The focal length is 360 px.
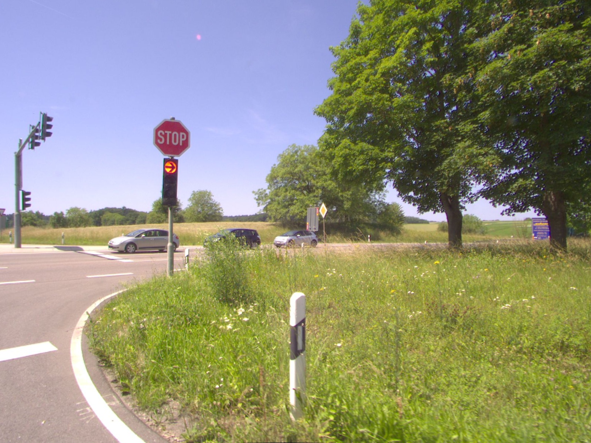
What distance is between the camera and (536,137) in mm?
11447

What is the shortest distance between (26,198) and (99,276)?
552 inches

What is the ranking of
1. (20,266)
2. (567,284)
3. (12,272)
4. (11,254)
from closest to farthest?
(567,284), (12,272), (20,266), (11,254)

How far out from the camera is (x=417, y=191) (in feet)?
55.5

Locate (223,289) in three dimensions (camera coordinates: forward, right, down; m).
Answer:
(6.45, -1.29, 1.17)

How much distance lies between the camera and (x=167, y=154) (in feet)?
29.9

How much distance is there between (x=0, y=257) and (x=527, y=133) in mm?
22364

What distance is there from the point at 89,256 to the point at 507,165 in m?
18.8

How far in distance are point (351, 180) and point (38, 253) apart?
1694 centimetres

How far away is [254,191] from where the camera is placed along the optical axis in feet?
173

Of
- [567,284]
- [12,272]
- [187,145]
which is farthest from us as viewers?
[12,272]

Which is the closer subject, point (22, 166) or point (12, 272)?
point (12, 272)

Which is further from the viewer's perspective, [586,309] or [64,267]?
[64,267]

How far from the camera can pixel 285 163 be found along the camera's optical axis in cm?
5189

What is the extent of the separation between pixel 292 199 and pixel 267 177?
591cm

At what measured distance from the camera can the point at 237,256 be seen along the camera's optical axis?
22.3 feet

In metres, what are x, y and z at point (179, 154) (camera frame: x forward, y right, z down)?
(9.22, -2.97, -1.66)

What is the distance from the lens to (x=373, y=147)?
44.0ft

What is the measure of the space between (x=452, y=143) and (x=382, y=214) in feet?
155

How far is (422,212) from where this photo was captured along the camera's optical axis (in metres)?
16.6

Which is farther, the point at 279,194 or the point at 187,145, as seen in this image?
the point at 279,194

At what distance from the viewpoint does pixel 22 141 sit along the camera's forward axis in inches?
832

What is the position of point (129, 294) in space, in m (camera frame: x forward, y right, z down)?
(8.10, -3.78, 1.60)
